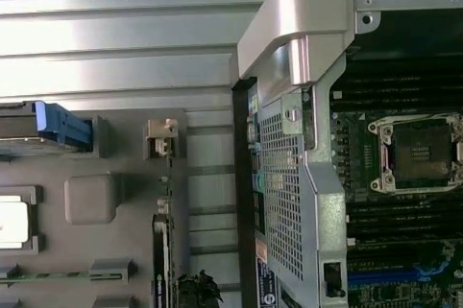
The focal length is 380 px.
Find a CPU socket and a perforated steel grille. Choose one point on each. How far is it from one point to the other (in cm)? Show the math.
CPU socket: at (420, 145), depth ≈ 36.1 cm
Perforated steel grille: at (279, 147), depth ≈ 27.2 cm
Gap across the image ≈ 16.1 cm
Depth gap = 36.1 - 27.2 = 8.9 cm
Straight-line distance = √(gap across the image² + depth gap²) = √(16.1² + 8.9²) = 18.4 cm
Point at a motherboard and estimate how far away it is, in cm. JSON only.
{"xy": [408, 128], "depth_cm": 36.0}
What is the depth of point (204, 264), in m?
0.380
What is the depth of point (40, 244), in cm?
36.3
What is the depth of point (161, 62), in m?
0.371
